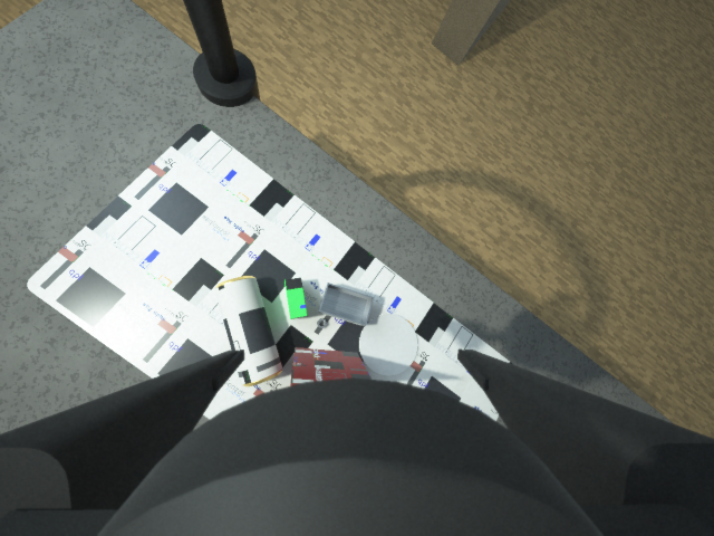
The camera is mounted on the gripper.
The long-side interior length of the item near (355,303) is 0.064 metres.
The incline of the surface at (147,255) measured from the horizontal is 0°.
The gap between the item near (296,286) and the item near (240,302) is 0.028 metres.
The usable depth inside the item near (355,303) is 0.033 metres.
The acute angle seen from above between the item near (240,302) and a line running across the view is 71°.
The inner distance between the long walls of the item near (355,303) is 0.037 metres.
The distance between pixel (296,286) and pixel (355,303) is 0.096 metres.
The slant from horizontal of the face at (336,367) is 78°.
